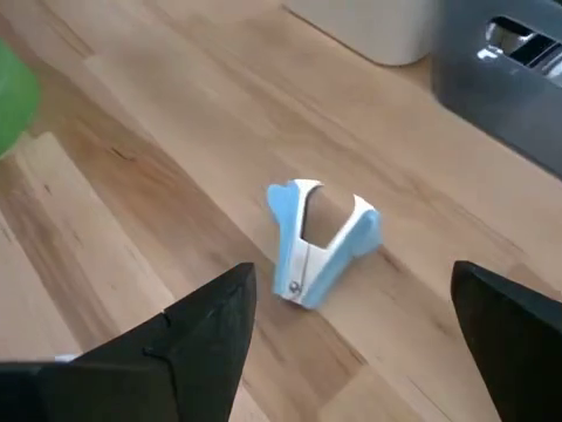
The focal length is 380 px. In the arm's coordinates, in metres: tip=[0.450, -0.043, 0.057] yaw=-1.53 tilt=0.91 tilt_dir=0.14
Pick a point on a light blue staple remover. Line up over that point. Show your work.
Light blue staple remover: at (310, 265)
Going straight down, the gripper lands at: (367, 332)
Gap right in the picture ≈ -0.023 m
Gap up in the picture ≈ 0.025 m
Picture right, in the arm's axes = (cos(yaw), sin(yaw)) = (cos(-1.53), sin(-1.53)) = (0.041, -0.999)
Picture up, in the arm's axes = (-sin(yaw), cos(yaw)) = (0.999, 0.041)
Move = gap right · picture right + gap up · picture up = -0.023 · (0.041, -0.999) + 0.025 · (0.999, 0.041) = (0.024, 0.024) m
New position = tip + move = (0.450, -0.043) + (0.024, 0.024) = (0.474, -0.019) m
Length of the move = √(0.024² + 0.024²) = 0.034 m
Lined up already (within 0.02 m)? 0.034 ≥ 0.02, so no
